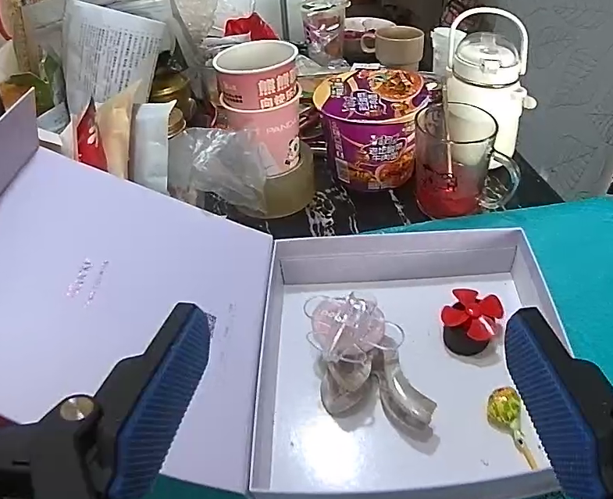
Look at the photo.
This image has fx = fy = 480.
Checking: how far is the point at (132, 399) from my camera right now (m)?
0.084 metres

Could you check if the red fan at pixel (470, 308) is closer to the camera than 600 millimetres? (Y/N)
Y

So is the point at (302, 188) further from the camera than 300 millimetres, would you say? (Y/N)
Y

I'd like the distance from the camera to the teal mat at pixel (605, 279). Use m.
0.400 metres

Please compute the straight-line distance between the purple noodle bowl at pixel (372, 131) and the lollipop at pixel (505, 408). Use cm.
31.2 centimetres

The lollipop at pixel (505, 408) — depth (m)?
0.310 metres

